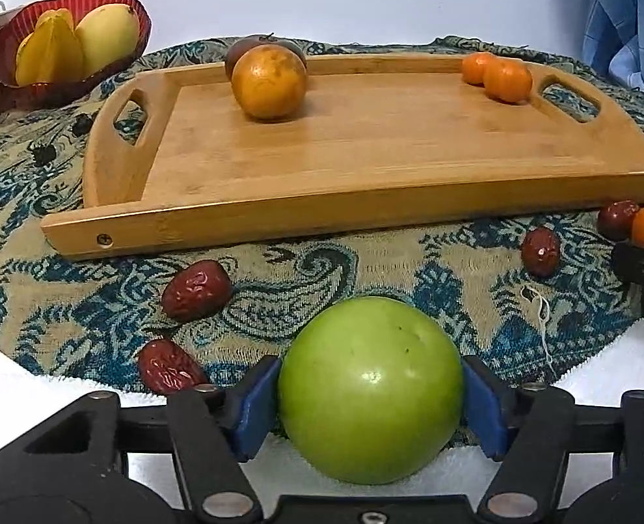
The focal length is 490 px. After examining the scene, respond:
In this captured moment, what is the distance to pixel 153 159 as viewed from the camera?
294mm

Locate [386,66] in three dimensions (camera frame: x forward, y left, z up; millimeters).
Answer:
(432, -58, 186)

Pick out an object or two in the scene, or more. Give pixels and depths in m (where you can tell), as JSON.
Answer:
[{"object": "green apple", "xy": [371, 390], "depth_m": 0.119}, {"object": "dark fruit", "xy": [246, 49]}, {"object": "bamboo tray", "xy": [363, 150], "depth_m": 0.298}, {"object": "red bowl", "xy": [8, 65], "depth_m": 0.467}]

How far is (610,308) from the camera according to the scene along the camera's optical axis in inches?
7.99

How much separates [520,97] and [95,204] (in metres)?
0.33

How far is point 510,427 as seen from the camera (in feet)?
0.30

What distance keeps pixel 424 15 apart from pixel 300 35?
21.3 cm

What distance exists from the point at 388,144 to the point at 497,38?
24.74 inches

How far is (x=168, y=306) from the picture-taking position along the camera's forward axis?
0.638ft

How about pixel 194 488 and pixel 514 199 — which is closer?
pixel 194 488

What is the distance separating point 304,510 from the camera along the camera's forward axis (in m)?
0.06

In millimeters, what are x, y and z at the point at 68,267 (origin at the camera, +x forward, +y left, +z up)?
(227, 131, -4)

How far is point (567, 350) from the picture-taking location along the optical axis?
0.19 meters

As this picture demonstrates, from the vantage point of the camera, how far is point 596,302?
206mm

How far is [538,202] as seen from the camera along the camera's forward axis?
0.25 meters

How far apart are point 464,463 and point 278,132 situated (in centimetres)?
24.8

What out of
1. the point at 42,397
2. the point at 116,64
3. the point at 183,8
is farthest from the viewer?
the point at 183,8

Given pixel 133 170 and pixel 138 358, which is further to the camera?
pixel 133 170
